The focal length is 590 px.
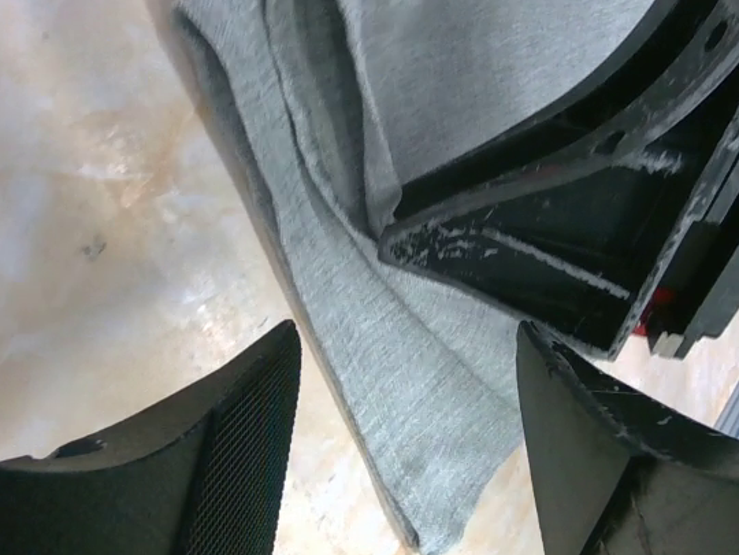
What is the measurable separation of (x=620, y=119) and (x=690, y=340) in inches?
2.64

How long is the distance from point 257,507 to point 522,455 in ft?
0.795

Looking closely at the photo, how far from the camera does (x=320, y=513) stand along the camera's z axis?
0.736 feet

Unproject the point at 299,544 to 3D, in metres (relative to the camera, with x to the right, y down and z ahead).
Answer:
(-0.025, 0.097, 0.220)

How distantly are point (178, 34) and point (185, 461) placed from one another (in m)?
0.122

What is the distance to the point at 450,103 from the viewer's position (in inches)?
9.11

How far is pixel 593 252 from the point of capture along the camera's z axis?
0.548 ft

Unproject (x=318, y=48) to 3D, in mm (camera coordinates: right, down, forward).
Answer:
(-16, -71, 183)

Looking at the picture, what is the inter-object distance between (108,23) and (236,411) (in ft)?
0.346

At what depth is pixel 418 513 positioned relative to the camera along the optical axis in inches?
10.30

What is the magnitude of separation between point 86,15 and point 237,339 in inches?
3.78

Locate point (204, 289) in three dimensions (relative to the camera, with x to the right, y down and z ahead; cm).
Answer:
(-4.8, 0.3, 17.6)

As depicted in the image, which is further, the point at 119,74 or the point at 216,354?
the point at 216,354

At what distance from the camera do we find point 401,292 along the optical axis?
22.8 centimetres

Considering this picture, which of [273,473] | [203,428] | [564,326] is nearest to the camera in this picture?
[203,428]

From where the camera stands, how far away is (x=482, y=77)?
0.789 feet

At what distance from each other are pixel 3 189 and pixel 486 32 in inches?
7.19

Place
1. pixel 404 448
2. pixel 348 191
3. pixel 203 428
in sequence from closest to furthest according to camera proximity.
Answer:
pixel 203 428, pixel 348 191, pixel 404 448

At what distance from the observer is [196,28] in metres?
0.159

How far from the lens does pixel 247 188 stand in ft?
0.587

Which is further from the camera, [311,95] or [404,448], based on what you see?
[404,448]

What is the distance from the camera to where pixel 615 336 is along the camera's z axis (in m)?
0.169

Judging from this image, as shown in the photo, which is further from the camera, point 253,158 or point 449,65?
point 449,65
